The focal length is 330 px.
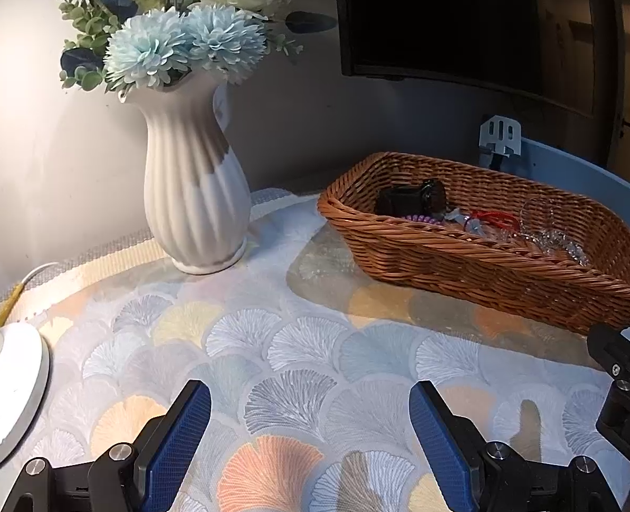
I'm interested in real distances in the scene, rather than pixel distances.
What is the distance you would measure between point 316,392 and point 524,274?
152mm

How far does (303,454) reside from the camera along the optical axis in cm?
14.1

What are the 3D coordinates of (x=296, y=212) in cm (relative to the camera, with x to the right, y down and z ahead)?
(-2.0, -4.7, 35.1)

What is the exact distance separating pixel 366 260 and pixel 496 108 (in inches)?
22.39

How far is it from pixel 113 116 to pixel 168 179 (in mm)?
143

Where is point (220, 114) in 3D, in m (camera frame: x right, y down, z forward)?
(-0.107, -0.166, 0.341)

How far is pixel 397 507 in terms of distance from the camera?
0.369ft

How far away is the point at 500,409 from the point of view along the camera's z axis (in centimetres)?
14.9

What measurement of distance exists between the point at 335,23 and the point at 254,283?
29.6 centimetres

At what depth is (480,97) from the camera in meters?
0.525

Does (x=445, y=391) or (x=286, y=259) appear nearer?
(x=445, y=391)

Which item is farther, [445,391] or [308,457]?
[445,391]

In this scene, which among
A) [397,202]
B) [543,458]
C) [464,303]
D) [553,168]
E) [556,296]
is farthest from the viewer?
[553,168]

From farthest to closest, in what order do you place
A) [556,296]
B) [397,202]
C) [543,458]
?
[397,202] > [556,296] > [543,458]

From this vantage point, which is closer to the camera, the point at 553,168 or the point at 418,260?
the point at 418,260

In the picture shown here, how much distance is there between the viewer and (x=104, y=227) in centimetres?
30.8

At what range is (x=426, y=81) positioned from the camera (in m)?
0.451

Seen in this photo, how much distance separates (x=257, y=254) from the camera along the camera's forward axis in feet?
0.989

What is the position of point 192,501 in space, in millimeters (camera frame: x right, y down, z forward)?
(-61, 118, 117)

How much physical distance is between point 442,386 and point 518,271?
83mm

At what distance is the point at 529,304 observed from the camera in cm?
19.9

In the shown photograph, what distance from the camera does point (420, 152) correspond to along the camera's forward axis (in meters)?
0.513

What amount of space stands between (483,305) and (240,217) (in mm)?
208
